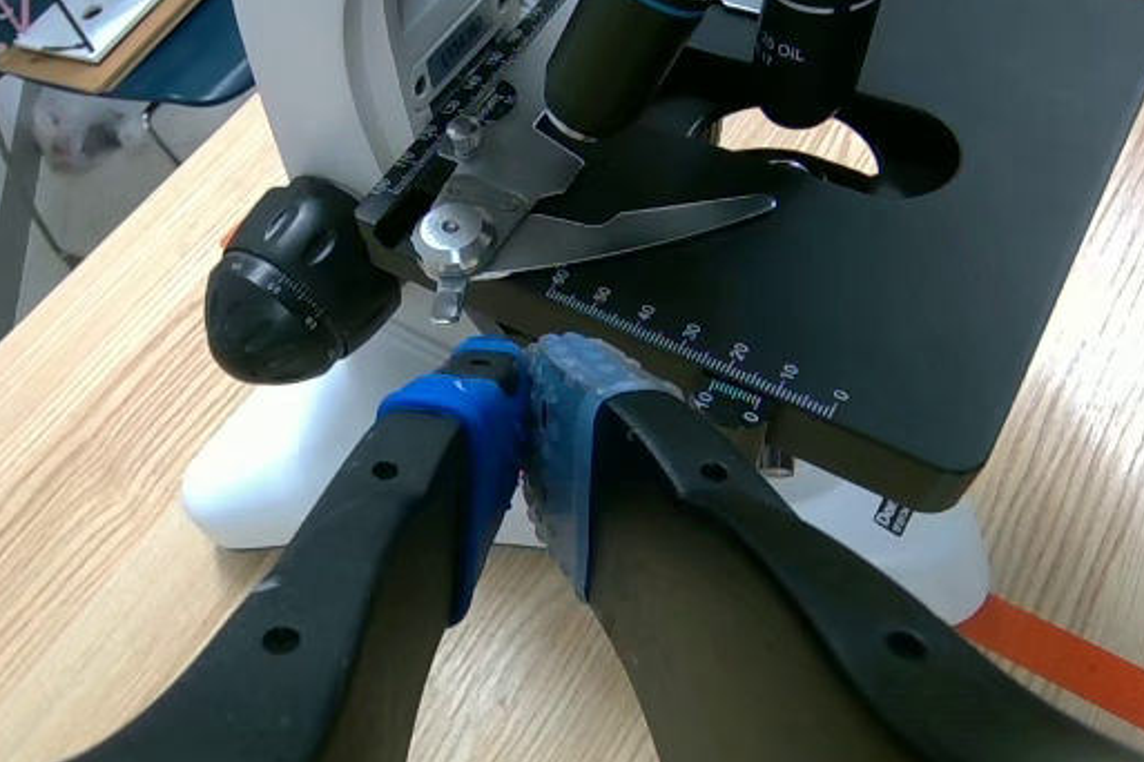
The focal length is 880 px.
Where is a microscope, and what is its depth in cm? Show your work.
Location: (498, 125)
Edge pixels: (288, 172), (1081, 233)
Span in the image = sqrt((1081 - 288)^2 + (233 - 172)^2) = 795 px
Physical span: about 19.8 cm
Distance = focal length * physical span / span in the image = 880 * 19.8 / 795 = 21.9 cm
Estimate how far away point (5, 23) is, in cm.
109.0
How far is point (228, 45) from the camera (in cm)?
104.1
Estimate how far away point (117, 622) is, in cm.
35.9
